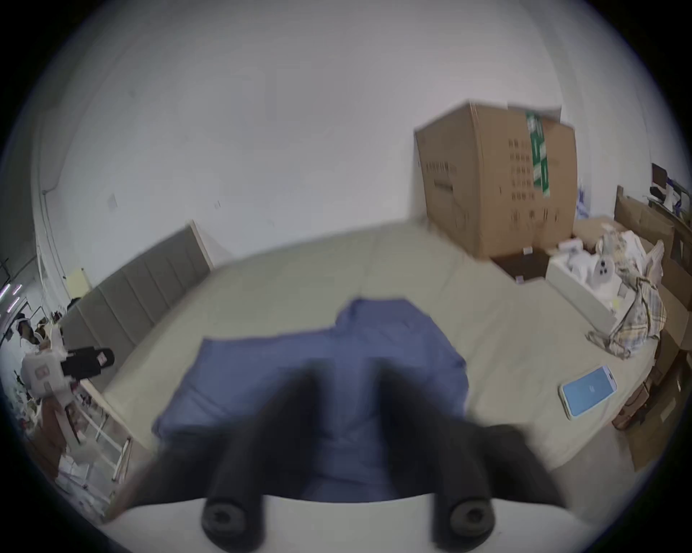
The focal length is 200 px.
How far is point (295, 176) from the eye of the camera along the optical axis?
41.12 inches

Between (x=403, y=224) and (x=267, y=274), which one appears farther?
(x=403, y=224)

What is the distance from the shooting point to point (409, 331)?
16.51 inches

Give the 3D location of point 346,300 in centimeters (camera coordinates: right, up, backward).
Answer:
(0.2, -6.7, -58.6)

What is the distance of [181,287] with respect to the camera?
981 millimetres

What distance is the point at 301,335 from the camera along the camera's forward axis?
0.49 m

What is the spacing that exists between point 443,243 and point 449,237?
8.1cm

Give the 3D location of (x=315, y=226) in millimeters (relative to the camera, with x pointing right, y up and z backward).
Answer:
(-180, 300, -1186)

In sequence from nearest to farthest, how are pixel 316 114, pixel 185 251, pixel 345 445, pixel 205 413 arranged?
1. pixel 345 445
2. pixel 205 413
3. pixel 316 114
4. pixel 185 251

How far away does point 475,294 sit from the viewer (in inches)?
18.30

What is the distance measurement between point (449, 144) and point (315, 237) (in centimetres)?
88.4

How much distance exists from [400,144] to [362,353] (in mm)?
1061

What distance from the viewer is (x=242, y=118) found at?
857 mm

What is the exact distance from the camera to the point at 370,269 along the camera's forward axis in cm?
71.2

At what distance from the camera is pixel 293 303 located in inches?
25.00

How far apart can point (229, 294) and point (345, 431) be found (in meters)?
0.82

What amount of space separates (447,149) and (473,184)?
0.703ft

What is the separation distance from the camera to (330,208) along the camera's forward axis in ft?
3.71

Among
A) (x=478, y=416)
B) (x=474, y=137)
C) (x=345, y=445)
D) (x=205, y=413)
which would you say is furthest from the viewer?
(x=474, y=137)

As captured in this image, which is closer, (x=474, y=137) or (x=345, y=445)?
(x=345, y=445)

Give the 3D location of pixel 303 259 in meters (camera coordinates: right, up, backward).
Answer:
(-0.201, 0.085, -0.960)

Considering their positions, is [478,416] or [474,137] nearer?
[478,416]

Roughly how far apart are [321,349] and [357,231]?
827 mm
